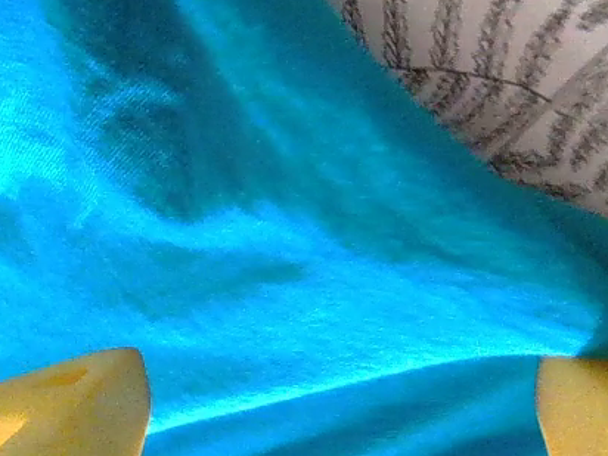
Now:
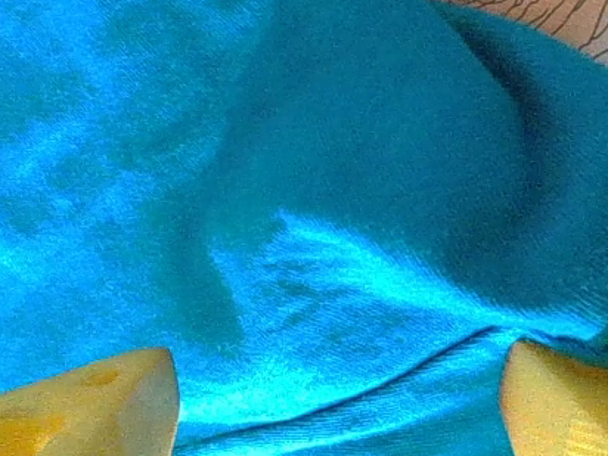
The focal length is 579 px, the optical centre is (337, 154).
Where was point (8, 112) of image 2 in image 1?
out of view
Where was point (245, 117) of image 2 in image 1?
out of view
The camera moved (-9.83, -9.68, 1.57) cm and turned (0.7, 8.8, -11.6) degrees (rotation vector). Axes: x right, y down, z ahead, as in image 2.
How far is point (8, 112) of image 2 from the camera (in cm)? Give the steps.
In image 1: out of view, so can't triangulate
Depth ~ 11.0 cm
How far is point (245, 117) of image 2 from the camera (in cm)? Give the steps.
In image 1: out of view, so can't triangulate
Depth ~ 9.5 cm
